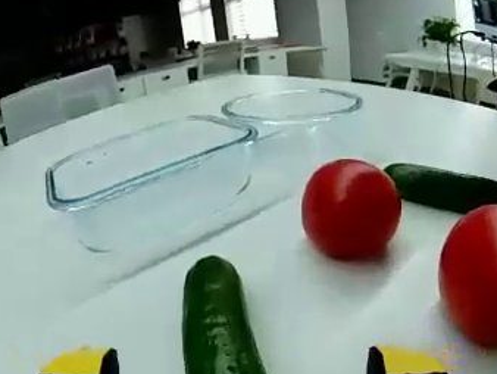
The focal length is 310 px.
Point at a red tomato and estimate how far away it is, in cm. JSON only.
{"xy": [350, 196], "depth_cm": 17.7}
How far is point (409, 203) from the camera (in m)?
0.248
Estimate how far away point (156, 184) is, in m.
0.237
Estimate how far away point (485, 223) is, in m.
0.116
